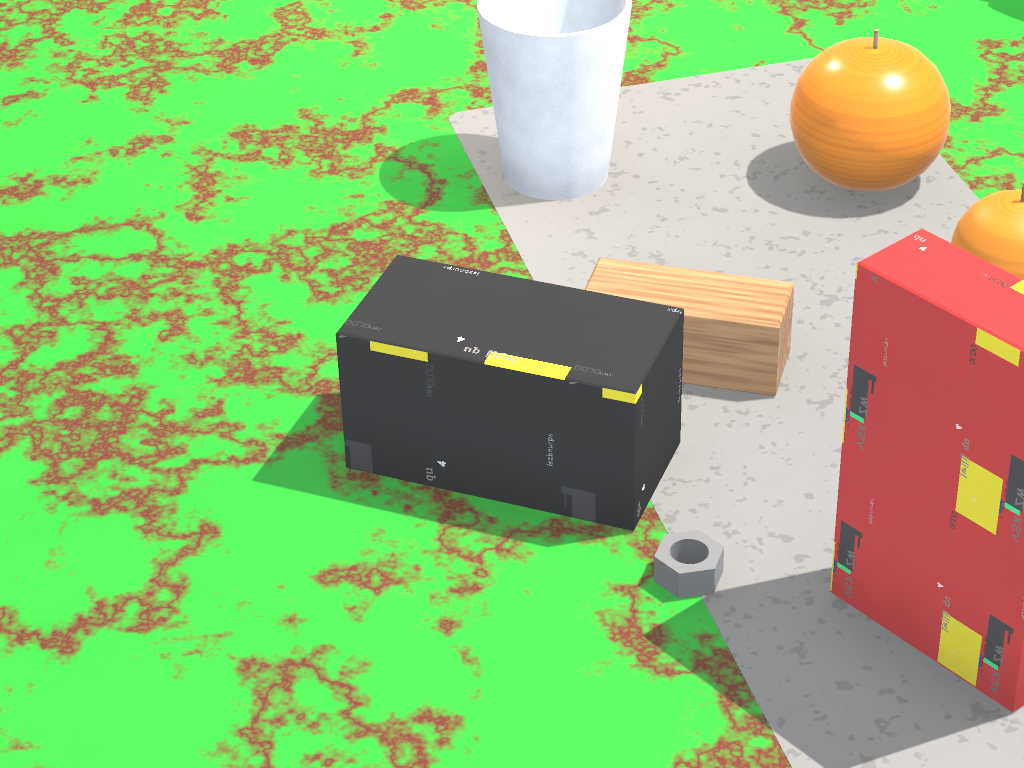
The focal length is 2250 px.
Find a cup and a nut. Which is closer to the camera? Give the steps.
Cup: at (555, 90), depth ≈ 113.6 cm
Nut: at (688, 564), depth ≈ 91.8 cm
Depths: 91.8 < 113.6
Answer: nut
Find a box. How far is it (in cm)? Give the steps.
Location: (512, 389)
Opposite edges: (338, 359), (680, 423)
Apparent span = √((680 - 338)² + (423 - 359)²) = 348 px
True span ≈ 15.3 cm
Distance = focal length · true span / apparent span = 2250 · 15.3 / 348 = 98.9 cm
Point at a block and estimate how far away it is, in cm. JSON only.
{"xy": [717, 320], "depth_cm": 101.9}
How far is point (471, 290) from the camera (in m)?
0.98
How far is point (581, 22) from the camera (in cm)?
118.6
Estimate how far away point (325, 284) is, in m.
1.12
